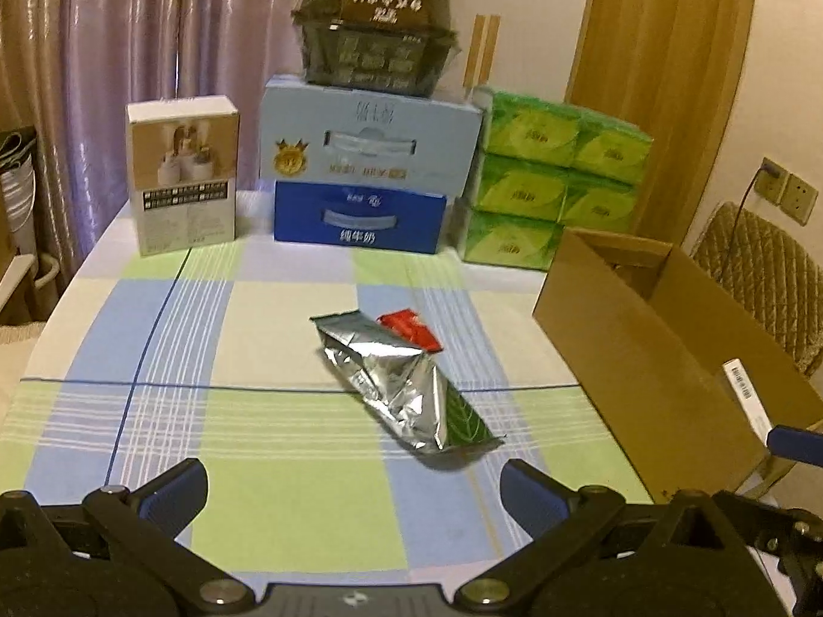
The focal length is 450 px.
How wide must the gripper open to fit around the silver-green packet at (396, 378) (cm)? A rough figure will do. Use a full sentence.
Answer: Measured across, the silver-green packet at (396, 378) comes to 7 centimeters.
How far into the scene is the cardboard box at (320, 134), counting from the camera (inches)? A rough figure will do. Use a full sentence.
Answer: From the lens, the cardboard box at (320, 134) is about 20 inches away.
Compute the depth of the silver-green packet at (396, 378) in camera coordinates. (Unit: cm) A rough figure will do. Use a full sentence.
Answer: The camera is separated from the silver-green packet at (396, 378) by 38 centimeters.
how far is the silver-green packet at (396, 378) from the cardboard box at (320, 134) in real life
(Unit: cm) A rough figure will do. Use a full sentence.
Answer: distance from the cardboard box at (320, 134) to the silver-green packet at (396, 378) is roughly 32 centimeters
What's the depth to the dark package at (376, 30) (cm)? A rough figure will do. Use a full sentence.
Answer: From the viewpoint of this photo, the dark package at (376, 30) is 42 centimeters away.
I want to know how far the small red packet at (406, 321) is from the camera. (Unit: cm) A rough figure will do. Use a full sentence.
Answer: Seen from the camera, the small red packet at (406, 321) lies at a depth of 47 centimeters.
